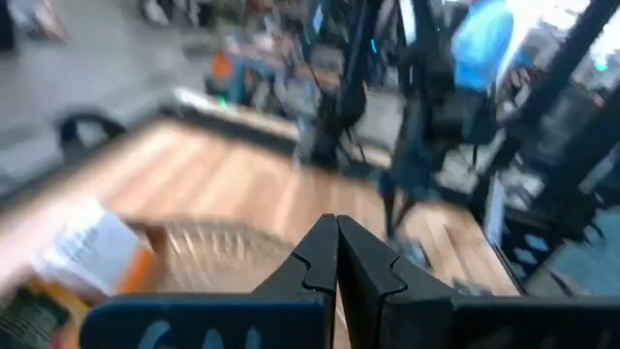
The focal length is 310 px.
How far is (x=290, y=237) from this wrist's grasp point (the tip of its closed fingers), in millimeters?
385

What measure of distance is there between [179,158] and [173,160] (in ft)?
0.046

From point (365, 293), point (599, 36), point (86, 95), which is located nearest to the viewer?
point (365, 293)

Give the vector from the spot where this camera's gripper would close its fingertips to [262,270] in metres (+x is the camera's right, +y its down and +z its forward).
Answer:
(-0.073, 0.096, 0.281)

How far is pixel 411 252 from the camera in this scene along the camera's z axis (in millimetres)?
544

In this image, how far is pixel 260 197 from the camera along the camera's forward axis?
22.02 inches

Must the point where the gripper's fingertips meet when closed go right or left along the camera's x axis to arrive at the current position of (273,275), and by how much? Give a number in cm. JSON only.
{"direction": "left", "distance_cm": 1.8}

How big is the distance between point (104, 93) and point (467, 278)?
10.461 ft

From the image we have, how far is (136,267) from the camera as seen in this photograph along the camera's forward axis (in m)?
0.285

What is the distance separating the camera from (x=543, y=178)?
697mm

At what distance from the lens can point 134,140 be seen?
23.68 inches

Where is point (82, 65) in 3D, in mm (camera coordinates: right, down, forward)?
(-2300, -1135, 3106)

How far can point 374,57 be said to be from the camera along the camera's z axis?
0.614 meters

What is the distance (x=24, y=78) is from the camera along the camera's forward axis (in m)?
2.572

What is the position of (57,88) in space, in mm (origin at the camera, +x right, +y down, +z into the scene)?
(-2116, -748, 2575)

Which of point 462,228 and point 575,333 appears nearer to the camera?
point 575,333

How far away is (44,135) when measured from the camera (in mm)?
2019

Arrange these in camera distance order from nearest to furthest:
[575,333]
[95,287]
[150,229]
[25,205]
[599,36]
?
1. [575,333]
2. [95,287]
3. [150,229]
4. [25,205]
5. [599,36]

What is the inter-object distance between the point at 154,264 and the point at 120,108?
2.797 metres

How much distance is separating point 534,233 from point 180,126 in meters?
0.836

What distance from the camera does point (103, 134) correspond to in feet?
1.859

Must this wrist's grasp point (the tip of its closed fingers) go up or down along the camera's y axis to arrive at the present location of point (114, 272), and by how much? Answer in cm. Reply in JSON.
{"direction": "down", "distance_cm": 6.1}

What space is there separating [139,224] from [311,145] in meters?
0.434

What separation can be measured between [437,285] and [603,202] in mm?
849

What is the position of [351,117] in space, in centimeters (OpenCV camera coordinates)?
(8.1, -12.7, 65.5)

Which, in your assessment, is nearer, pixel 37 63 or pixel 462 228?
pixel 462 228

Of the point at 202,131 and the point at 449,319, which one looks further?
the point at 202,131
